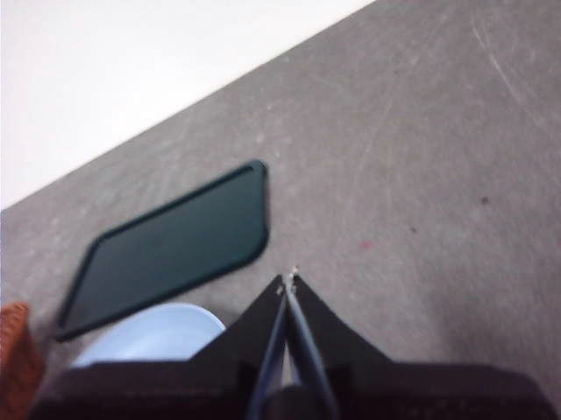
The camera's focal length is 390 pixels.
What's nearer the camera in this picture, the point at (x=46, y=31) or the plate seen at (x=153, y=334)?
plate seen at (x=153, y=334)
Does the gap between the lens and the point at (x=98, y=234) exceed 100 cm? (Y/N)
N
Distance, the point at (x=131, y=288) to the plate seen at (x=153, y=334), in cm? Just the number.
9.3
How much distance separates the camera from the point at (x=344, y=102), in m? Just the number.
0.485
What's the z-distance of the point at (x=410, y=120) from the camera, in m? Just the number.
0.391
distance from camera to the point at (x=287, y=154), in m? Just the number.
0.462
